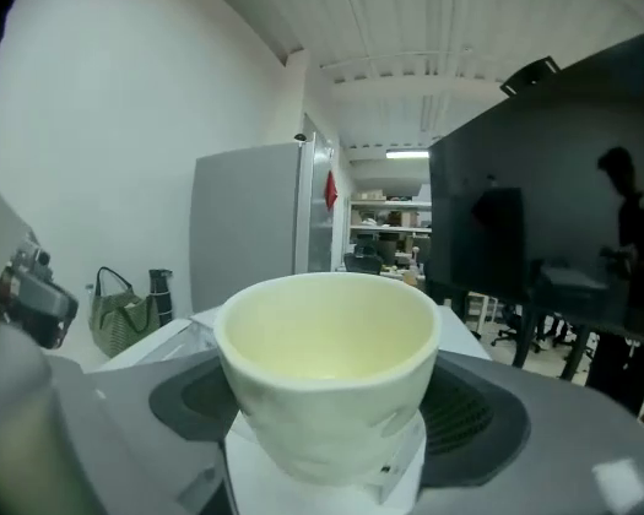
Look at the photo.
### From where the camera stands, is pixel x=259, y=126 or pixel x=350, y=168 closer?
Pixel x=259, y=126.

### Out of pixel x=184, y=142 and pixel x=467, y=299, which is closer in?
Pixel x=184, y=142.

### How far from the camera would you say pixel x=353, y=98 is? Measure in cm.
165.5cm.

### Straight-line distance, pixel x=184, y=142 to pixel x=350, y=168? Measure in cm.
311.2cm.

### What's the as-the-crow-flies distance from pixel x=353, y=98 to pixel x=467, y=299? Measure in cm.
245.7cm.

### What's the range from the camera to pixel x=483, y=227? Measure in cm.
53.6cm.

